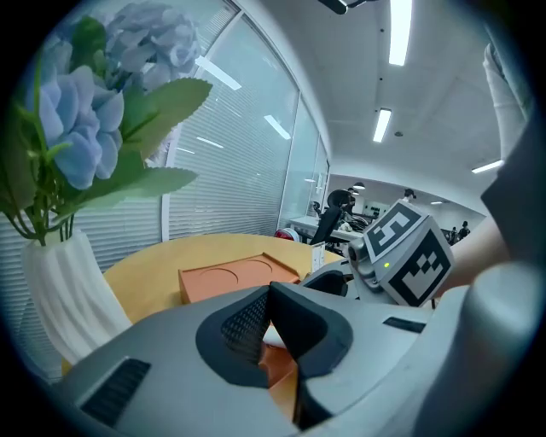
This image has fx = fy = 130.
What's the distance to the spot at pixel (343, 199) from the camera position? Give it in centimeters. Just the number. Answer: 98.1
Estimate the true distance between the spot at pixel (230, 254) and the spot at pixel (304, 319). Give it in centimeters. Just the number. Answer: 48.7
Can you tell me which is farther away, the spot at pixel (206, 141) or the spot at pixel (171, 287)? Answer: spot at pixel (206, 141)
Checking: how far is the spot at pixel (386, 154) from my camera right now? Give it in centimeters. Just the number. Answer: 291.8
